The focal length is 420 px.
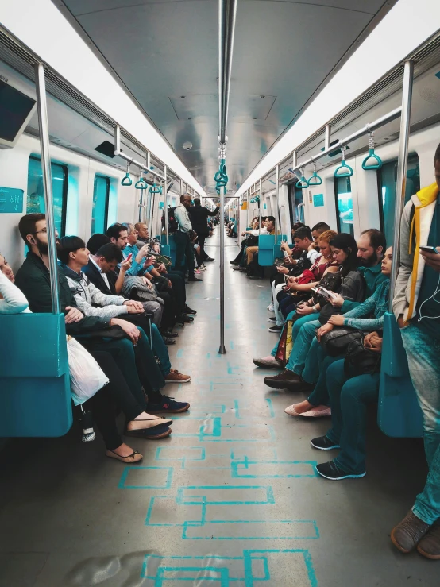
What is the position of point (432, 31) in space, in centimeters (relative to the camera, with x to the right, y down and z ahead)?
(106, -131, 211)

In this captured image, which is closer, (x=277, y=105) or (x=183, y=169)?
(x=277, y=105)

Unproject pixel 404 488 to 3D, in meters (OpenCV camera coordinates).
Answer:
(1.05, 1.11, 2.41)

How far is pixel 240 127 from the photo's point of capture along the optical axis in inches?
241

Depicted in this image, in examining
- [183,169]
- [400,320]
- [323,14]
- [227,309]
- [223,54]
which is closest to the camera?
[400,320]

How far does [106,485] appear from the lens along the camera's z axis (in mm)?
2453

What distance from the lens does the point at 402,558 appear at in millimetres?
1916

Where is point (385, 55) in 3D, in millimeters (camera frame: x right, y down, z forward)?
(1107, -1587, 2822)

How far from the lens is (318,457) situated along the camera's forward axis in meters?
2.75

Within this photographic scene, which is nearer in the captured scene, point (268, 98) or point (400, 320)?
point (400, 320)

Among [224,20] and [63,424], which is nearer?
[63,424]

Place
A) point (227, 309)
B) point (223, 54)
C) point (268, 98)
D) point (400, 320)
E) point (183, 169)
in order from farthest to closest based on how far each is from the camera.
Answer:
1. point (183, 169)
2. point (227, 309)
3. point (268, 98)
4. point (223, 54)
5. point (400, 320)

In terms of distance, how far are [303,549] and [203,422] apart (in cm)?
138

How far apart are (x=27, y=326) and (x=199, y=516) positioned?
51.7 inches

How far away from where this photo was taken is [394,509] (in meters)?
2.23

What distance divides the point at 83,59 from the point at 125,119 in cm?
164

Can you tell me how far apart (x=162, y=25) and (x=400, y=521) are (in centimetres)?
332

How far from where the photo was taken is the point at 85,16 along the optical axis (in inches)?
105

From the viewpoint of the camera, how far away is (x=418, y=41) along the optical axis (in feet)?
7.42

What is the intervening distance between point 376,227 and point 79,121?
375 cm

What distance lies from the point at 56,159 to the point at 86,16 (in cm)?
231

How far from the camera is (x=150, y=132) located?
6.30m

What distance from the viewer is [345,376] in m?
2.64
